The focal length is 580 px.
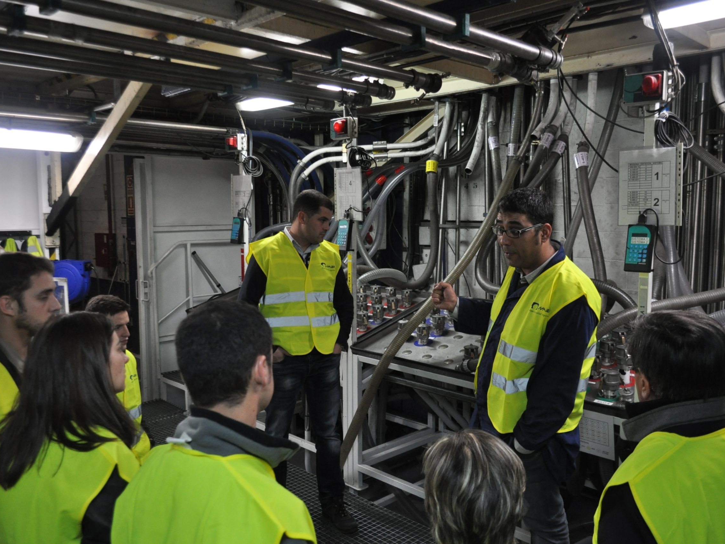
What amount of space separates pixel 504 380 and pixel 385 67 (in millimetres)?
1710

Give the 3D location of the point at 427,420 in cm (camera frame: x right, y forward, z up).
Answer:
(49, 441, -112)

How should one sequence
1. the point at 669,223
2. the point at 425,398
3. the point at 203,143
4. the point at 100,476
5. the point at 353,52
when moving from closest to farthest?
1. the point at 100,476
2. the point at 669,223
3. the point at 353,52
4. the point at 425,398
5. the point at 203,143

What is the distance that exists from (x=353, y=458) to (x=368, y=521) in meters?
0.50

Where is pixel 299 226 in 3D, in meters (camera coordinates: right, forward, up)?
(-0.32, 3.00, 0.24)

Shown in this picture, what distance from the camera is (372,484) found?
387 centimetres

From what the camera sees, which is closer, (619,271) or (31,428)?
(31,428)

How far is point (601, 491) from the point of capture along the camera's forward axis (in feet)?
10.8

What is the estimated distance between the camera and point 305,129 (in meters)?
5.94

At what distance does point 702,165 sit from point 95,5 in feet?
10.1

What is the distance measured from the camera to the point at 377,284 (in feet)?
15.7

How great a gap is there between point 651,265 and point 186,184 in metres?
4.69

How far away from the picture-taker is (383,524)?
9.99 feet

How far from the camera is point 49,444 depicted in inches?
48.0

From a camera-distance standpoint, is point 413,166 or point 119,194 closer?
point 413,166

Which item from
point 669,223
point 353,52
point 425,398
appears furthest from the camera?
point 425,398

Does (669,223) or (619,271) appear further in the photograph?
(619,271)

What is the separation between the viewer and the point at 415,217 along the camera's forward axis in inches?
191

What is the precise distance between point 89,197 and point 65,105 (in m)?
2.09

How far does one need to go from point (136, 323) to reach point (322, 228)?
3.60m

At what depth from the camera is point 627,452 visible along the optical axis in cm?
230

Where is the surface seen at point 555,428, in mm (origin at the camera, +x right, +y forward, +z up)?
(681, 2067, -552)

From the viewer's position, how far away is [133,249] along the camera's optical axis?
18.3 ft
